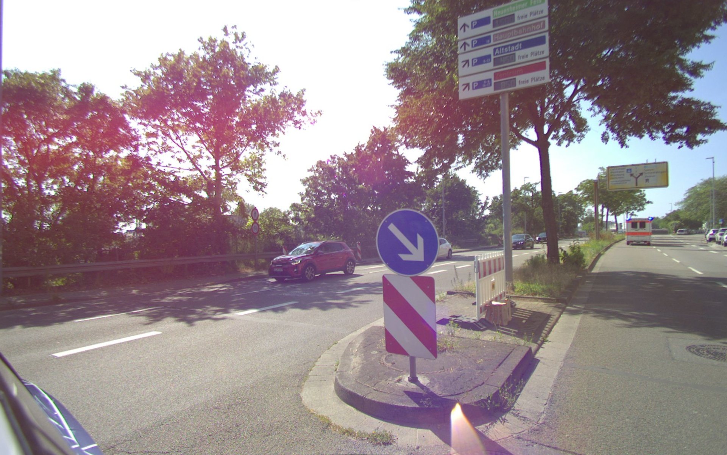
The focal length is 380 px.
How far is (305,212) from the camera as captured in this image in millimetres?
25902

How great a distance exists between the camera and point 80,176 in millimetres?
16120

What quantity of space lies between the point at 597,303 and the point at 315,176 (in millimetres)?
24425

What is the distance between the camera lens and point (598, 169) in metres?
47.5

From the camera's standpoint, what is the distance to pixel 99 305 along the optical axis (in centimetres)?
1056

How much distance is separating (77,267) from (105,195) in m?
3.77

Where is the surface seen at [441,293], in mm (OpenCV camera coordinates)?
(2267, 1764, 10230)

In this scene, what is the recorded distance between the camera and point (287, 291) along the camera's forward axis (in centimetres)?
1228

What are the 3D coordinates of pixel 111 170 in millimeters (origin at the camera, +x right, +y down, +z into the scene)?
(-10413, -2304, 15970)

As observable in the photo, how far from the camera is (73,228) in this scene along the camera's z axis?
13.5 m

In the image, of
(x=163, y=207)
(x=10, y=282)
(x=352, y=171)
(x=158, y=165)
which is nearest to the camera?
(x=10, y=282)

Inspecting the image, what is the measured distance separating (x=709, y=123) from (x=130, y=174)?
839 inches

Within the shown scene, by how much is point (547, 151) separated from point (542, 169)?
2.20ft

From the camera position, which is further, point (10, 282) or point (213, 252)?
point (213, 252)

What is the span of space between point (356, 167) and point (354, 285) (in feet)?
62.9

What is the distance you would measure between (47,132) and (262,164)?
10979 millimetres

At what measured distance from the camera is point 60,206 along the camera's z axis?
683 inches

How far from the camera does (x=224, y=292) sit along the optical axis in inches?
504

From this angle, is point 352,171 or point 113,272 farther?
point 352,171

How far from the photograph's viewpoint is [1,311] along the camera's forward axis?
9.74 m

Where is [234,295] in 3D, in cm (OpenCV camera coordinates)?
(-385, 208, 1177)

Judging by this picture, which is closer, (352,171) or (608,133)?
(608,133)

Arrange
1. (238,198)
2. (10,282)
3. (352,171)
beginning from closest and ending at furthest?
(10,282) → (238,198) → (352,171)
